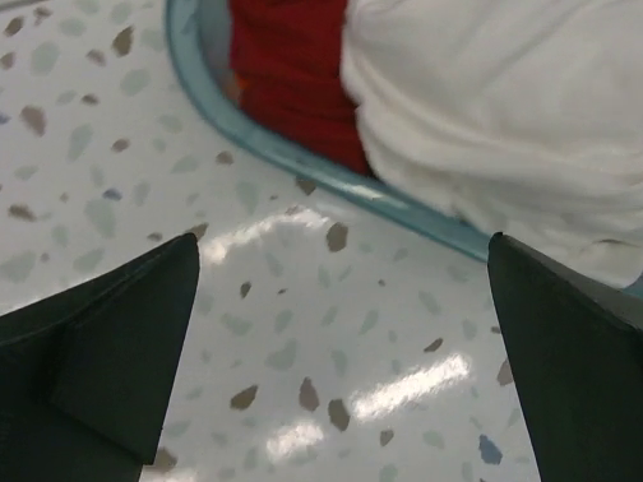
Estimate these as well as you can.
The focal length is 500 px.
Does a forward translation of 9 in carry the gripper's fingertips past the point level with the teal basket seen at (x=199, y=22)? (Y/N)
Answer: Y.
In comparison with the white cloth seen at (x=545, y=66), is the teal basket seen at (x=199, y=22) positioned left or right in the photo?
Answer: Left.
